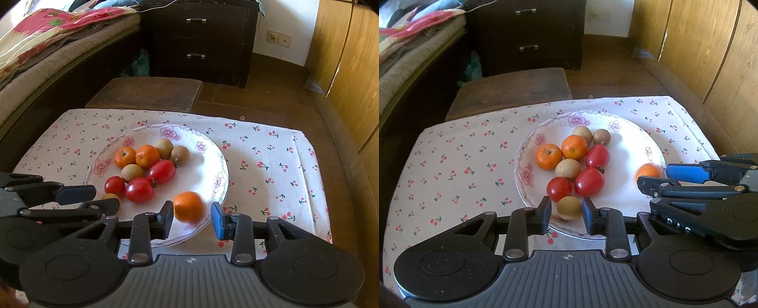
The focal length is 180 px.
camera-to-longan at 569,208 distance (centimetres) ... 15
the point at 469,150 or the point at 581,172 in front ... point at 581,172
Euclidean distance the point at 463,108 to the longan at 569,208 (centimetres) ... 32
distance from camera to the point at 521,52 (centimetres) ... 75
the point at 657,22 behind the point at 463,108 (depth) (centimetres) ... 37
